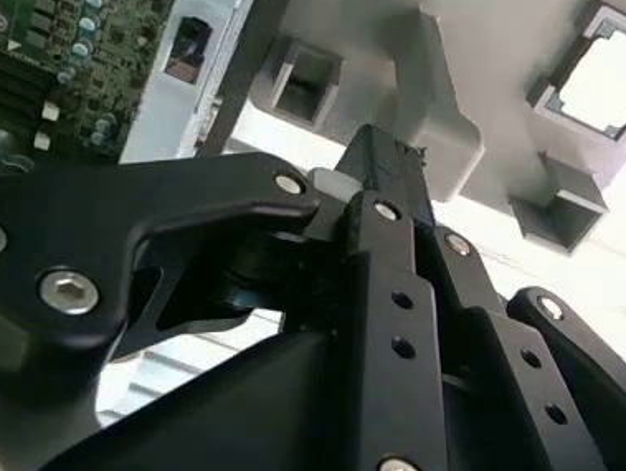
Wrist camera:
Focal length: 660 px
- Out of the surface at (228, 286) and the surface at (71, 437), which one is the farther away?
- the surface at (228, 286)
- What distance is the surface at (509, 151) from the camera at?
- 14.9 in
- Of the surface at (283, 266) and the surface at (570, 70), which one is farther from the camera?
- the surface at (570, 70)
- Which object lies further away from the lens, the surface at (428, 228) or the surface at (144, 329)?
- the surface at (428, 228)
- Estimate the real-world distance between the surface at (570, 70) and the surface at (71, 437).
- 12.9 in
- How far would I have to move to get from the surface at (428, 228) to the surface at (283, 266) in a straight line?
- 1.3 in
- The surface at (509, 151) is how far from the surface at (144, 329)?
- 12.5 in
